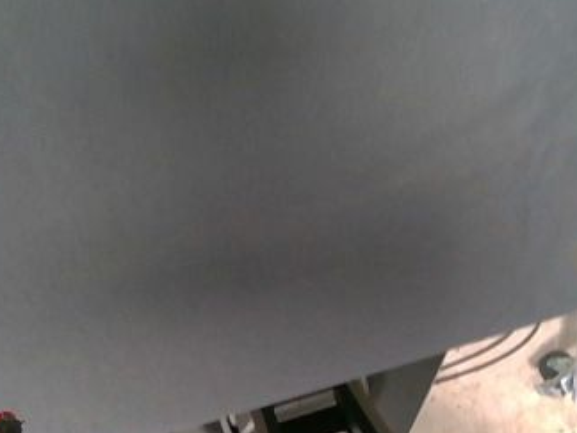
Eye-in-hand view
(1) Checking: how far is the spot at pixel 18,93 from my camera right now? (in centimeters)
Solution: Approximately 15.6 cm.
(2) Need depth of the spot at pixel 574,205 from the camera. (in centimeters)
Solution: Approximately 20.3 cm.
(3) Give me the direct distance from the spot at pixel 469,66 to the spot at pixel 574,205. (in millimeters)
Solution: Approximately 57 mm.
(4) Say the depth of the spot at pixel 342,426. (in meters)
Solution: Approximately 0.741 m.
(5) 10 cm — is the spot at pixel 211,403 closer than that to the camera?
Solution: No.
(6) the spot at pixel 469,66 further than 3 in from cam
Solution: Yes.
